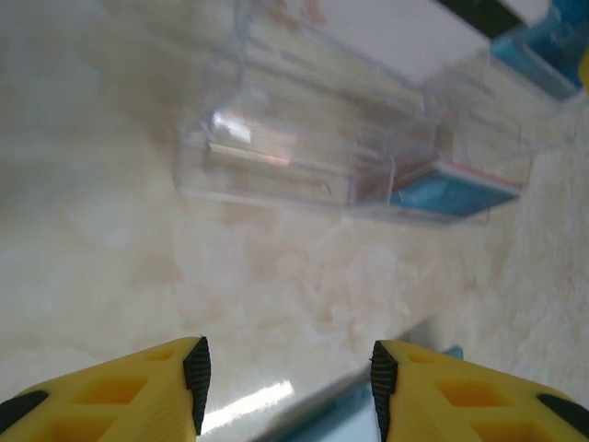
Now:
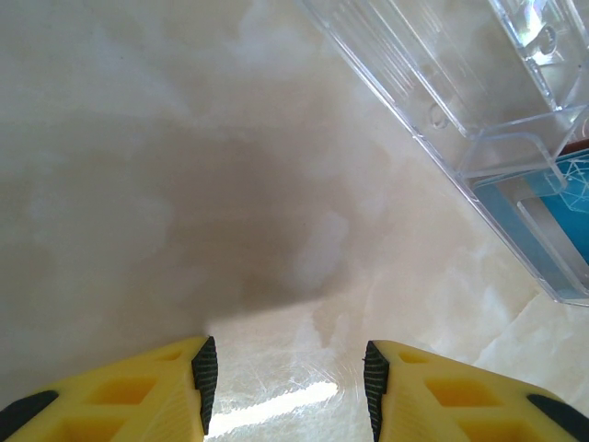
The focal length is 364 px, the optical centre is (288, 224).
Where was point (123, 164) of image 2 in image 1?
[64, 43]
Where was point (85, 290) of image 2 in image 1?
[41, 120]
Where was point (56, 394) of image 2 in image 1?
on the gripper
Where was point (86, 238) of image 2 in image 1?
[41, 86]
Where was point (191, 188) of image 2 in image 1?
[110, 65]
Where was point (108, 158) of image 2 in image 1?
[54, 38]
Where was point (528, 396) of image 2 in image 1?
on the gripper
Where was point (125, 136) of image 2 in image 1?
[65, 26]
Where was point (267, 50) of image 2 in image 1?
out of view
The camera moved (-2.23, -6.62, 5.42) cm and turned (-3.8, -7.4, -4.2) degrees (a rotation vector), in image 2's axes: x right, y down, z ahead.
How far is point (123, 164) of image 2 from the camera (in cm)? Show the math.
Same point in image 1: (64, 43)
Lens distortion: small
Without the rotation = (64, 43) rotated by (3.8, 7.4, 4.2) degrees = (132, 11)
Disparity in y = 11 - 164 = -153 px
Pixels from centre = 11 - 224 = -213 px
Depth = (focal length * move down - pixels from centre * move ahead) / disparity = (364 * (-6.62) - (-213) * 5.42) / (-153) = (-2409.68 - (-1154.46)) / (-153) = -1255.22 / (-153) = 8.2 cm
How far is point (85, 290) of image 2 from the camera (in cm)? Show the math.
Same point in image 1: (41, 120)
Lens distortion: small
Without the rotation = (41, 120) rotated by (3.8, 7.4, 4.2) degrees = (108, 87)
Disparity in y = 87 - 290 = -203 px
Pixels from centre = 87 - 224 = -137 px
Depth = (focal length * move down - pixels from centre * move ahead) / disparity = (364 * (-6.62) - (-137) * 5.42) / (-203) = (-2409.68 - (-742.54)) / (-203) = -1667.14 / (-203) = 8.2 cm
